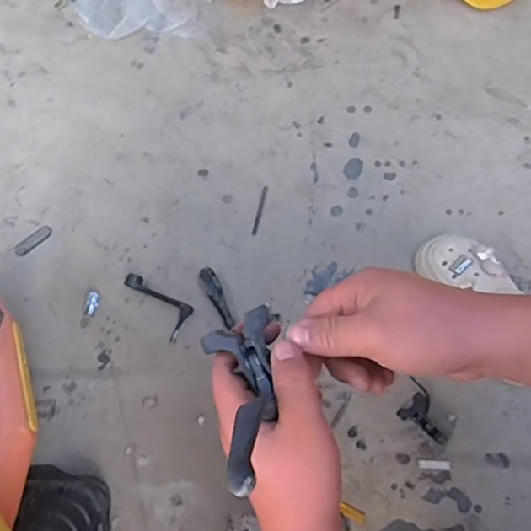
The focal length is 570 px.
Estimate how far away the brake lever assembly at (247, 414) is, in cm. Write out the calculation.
Edge pixels: (243, 315), (253, 487)
Real span ≈ 10.0 cm
Apparent span = √((253 − 243)² + (487 − 315)²) = 172 px
Distance = focal length × real span ÷ apparent span = 570 × 10.0 ÷ 172 = 33.1 cm
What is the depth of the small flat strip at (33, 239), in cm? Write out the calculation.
Edge pixels: (15, 254), (50, 227)
Real span ≈ 7.8 cm
Apparent span = √((50 − 15)² + (254 − 227)²) = 44 px
Distance = focal length × real span ÷ apparent span = 570 × 7.8 ÷ 44 = 101.0 cm
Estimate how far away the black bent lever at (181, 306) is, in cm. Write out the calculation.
Edge pixels: (126, 276), (190, 316)
Real span ≈ 12.7 cm
Apparent span = √((190 − 126)² + (316 − 276)²) = 75 px
Distance = focal length × real span ÷ apparent span = 570 × 12.7 ÷ 75 = 96.5 cm
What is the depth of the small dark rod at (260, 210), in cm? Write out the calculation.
Edge pixels: (266, 185), (253, 235)
Real span ≈ 9.1 cm
Apparent span = √((266 − 253)² + (235 − 185)²) = 52 px
Distance = focal length × real span ÷ apparent span = 570 × 9.1 ÷ 52 = 99.8 cm
